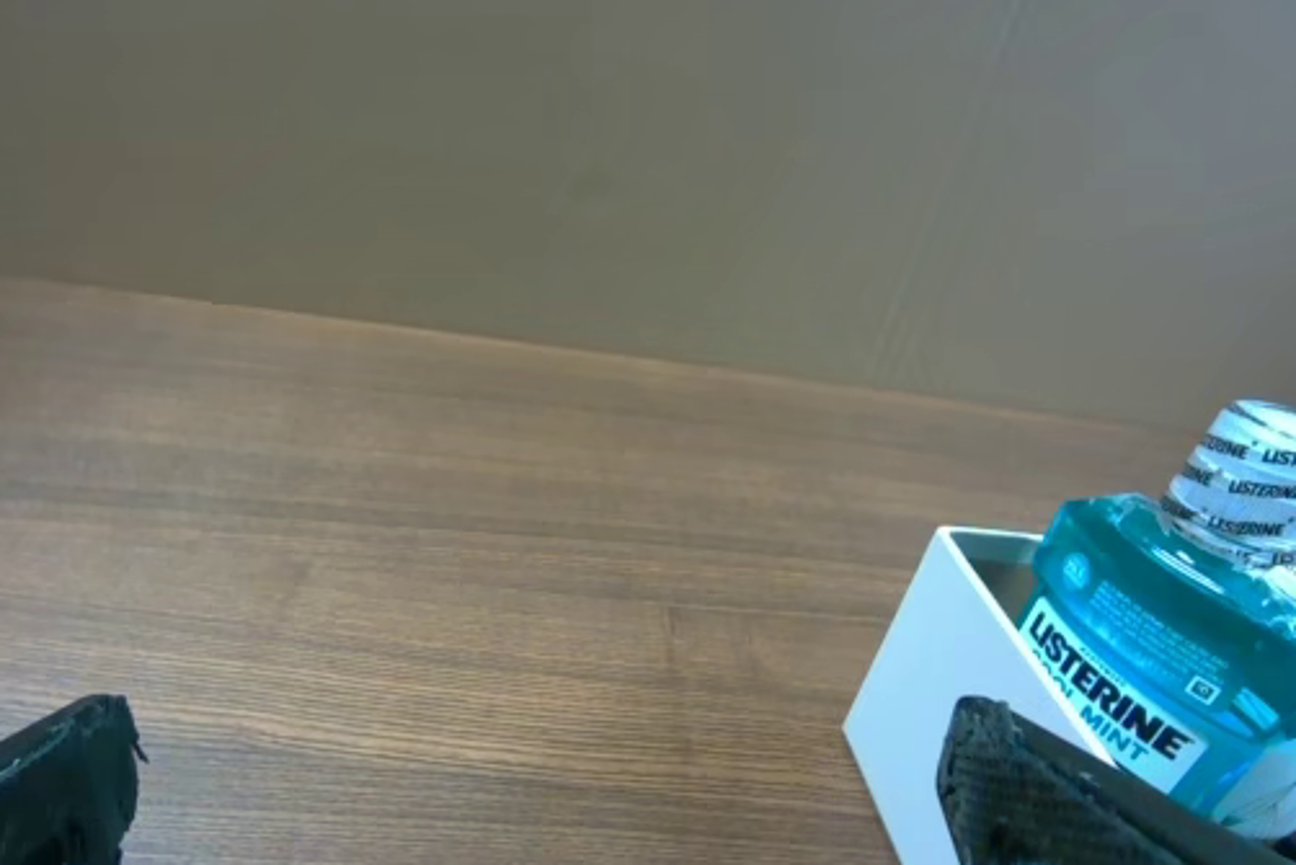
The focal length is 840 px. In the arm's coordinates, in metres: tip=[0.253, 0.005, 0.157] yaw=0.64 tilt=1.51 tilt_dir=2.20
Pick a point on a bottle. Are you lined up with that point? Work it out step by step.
Bottle: at (1173, 651)
Spot straight below the gripper: below the image
Error right in the image ≈ 0.179 m
Error up in the image ≈ 0.098 m
Image right, in the arm's axes = (cos(yaw), sin(yaw)) = (cos(0.64), sin(0.64)) = (0.802, 0.597)
Image up, in the arm's axes = (-sin(yaw), cos(yaw)) = (-0.597, 0.802)
Move = error right × image right + error up × image up = 0.179 × (0.802, 0.597) + 0.098 × (-0.597, 0.802) = (0.085, 0.185) m
Goal = tip + move = (0.253, 0.005) + (0.085, 0.185) = (0.338, 0.190) m
Length of the move = √(0.085² + 0.185²) = 0.204 m
Lined up (within 0.02 m)? 0.204 ≥ 0.02, so no
